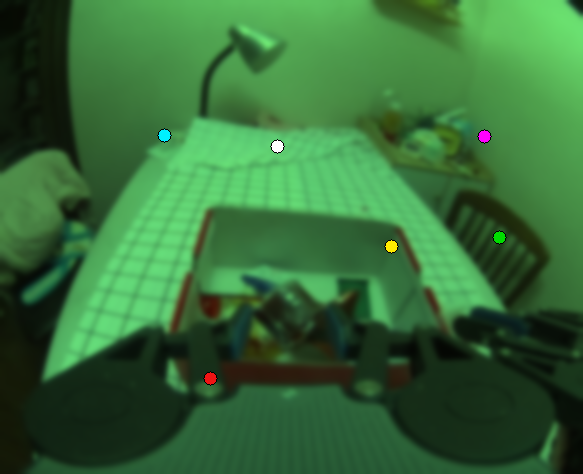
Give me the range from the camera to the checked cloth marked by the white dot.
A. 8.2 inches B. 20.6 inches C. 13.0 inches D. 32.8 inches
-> D.
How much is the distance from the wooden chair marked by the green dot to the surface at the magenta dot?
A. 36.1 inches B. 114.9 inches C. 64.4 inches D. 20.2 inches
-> D.
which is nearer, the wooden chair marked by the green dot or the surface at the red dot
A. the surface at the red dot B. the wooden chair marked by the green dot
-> A.
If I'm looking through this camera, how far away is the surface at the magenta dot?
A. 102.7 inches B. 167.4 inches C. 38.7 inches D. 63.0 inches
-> C.
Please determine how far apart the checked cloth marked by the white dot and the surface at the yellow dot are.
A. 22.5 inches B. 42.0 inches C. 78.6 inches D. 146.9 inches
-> A.
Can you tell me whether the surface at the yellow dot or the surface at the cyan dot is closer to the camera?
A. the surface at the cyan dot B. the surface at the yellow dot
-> B.
